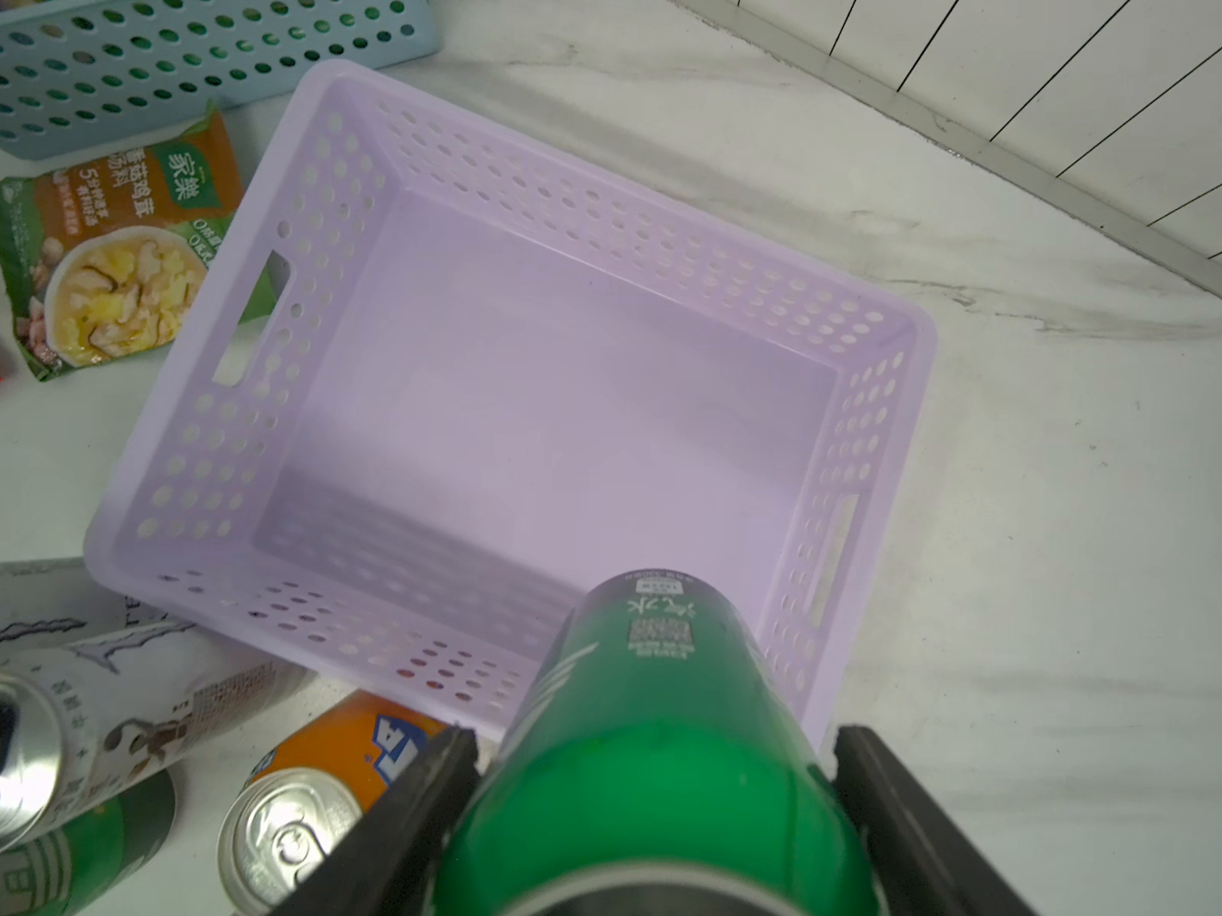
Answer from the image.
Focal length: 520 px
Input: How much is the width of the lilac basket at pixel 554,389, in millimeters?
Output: 344 millimeters
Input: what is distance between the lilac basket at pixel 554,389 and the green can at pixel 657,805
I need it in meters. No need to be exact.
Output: 0.29 meters
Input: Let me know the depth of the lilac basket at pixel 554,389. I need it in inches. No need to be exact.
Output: 13 inches
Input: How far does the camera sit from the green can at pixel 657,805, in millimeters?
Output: 61 millimeters
